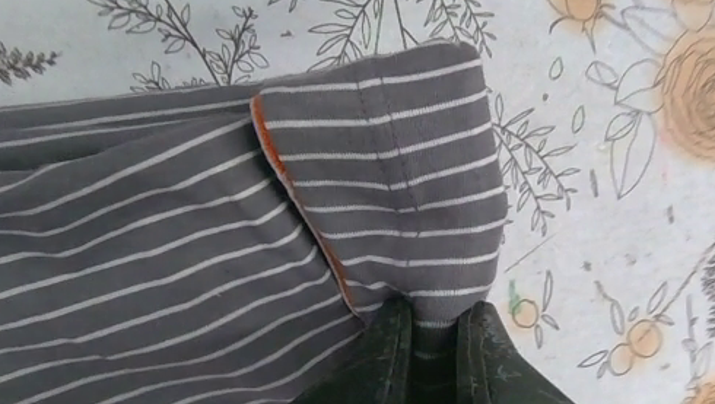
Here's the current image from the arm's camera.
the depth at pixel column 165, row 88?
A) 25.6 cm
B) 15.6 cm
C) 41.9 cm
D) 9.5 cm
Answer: B)
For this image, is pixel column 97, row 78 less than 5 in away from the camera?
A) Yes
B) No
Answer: B)
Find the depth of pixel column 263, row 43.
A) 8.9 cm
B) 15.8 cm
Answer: B)
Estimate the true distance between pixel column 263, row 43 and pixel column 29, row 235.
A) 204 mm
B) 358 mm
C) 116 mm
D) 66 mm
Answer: D)
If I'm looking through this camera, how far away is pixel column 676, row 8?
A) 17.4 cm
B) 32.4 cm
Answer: A)
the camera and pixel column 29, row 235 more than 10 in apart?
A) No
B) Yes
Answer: A)
